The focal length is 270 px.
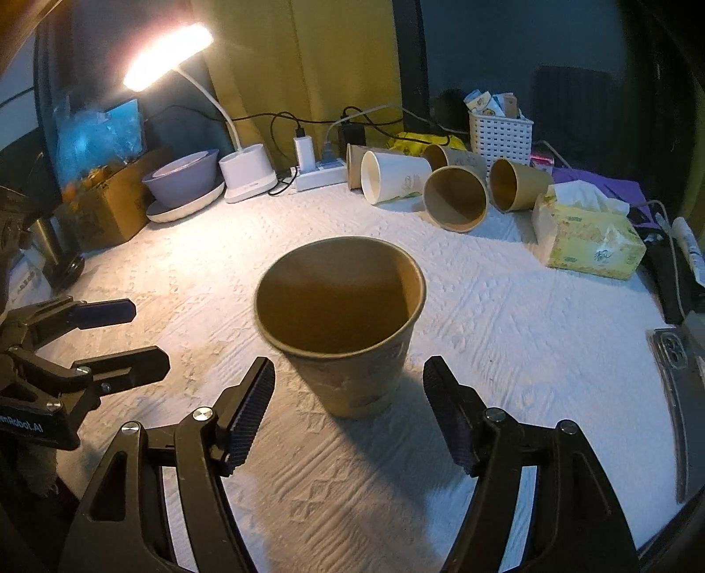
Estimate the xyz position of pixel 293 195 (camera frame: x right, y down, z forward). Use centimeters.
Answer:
(-9.0, -15.2, 41.5)

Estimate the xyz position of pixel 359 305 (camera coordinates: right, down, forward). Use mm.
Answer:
(6, 9, 149)

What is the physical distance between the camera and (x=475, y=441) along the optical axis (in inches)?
2.55

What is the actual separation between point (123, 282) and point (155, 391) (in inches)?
8.74

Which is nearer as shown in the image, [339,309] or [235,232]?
[339,309]

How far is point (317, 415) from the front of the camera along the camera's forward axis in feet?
0.490

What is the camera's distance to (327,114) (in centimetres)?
40.2

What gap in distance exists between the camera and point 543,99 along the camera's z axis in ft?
1.410

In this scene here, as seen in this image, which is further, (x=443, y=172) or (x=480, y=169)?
(x=480, y=169)

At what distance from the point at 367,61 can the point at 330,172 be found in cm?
20.9

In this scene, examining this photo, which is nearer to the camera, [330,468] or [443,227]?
[330,468]

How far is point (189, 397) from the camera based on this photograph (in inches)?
6.38

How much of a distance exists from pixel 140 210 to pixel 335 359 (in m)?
0.552

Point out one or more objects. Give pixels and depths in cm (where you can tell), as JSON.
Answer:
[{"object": "brown paper cup", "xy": [347, 326], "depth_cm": 15.7}, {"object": "white textured cloth", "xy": [506, 334], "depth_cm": 17.1}, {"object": "tissue pack", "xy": [586, 238]}]

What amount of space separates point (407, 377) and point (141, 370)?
0.152 m

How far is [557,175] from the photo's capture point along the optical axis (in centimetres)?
29.7

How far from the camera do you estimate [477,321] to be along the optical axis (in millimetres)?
185

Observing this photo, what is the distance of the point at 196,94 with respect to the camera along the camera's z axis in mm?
361
